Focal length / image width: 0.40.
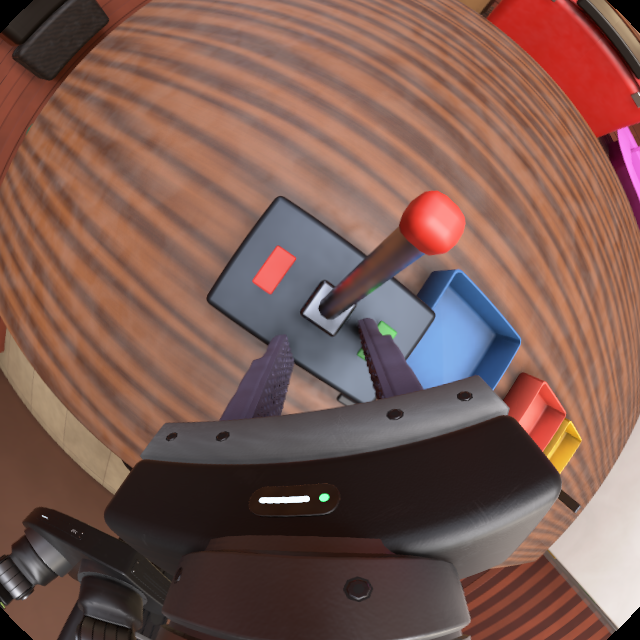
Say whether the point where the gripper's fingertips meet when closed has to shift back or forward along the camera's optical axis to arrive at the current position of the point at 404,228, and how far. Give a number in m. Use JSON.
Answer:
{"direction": "back", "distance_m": 0.098}

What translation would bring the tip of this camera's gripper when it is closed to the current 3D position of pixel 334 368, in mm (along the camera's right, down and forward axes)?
(7, 21, 9)

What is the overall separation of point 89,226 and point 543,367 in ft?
2.231

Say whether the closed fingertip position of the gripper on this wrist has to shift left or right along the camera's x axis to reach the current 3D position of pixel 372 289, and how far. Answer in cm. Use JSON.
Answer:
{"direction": "right", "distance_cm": 2.3}

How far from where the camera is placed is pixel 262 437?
0.066 meters

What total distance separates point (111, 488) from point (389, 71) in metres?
2.287

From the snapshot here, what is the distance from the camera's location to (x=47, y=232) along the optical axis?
209mm

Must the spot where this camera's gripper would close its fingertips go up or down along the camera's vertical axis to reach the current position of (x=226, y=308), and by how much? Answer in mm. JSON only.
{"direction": "up", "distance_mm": 24}

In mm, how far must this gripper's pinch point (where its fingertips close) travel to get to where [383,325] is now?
45

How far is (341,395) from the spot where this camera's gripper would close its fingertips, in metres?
0.104

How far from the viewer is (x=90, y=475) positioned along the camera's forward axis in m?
1.060

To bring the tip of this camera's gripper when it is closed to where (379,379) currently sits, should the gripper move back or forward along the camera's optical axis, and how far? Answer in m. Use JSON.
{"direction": "back", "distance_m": 0.083}

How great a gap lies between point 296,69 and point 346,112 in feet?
0.317

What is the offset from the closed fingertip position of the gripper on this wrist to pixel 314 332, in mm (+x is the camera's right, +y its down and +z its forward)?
(-8, -7, 4)

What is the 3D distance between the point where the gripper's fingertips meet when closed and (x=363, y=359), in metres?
0.033

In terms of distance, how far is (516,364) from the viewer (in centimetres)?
29.2

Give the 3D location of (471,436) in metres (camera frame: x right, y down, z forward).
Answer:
(0.034, 0.026, 0.048)

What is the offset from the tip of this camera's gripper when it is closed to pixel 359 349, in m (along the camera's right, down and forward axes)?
(0.026, 0.006, 0.009)

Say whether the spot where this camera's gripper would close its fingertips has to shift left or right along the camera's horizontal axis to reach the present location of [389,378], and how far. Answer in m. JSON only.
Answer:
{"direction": "right", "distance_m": 0.024}

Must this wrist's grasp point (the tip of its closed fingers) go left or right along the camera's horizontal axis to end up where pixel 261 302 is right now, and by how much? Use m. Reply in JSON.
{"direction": "left", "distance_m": 0.046}
